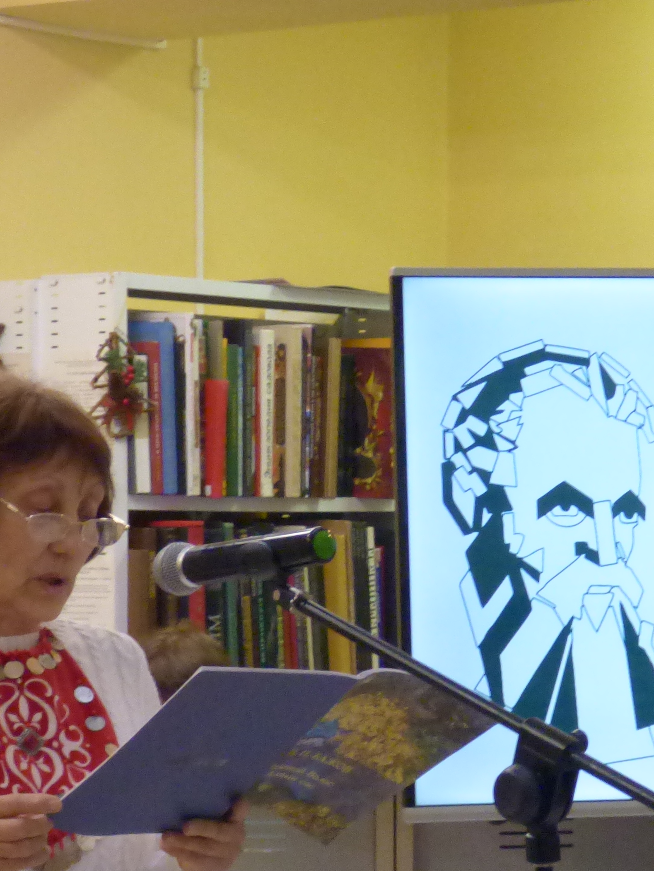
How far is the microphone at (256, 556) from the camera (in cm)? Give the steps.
Edge pixels: (153, 572), (335, 550)
Physical size across the line of sight ~ 17.4 cm
Size in the image = sqrt((335 - 153)**2 + (572 - 550)**2) = 183 px
Focal length ~ 3640 px
Depth = focal length * physical size / size in the image = 3640 * 17.4 / 183 = 346.1 cm
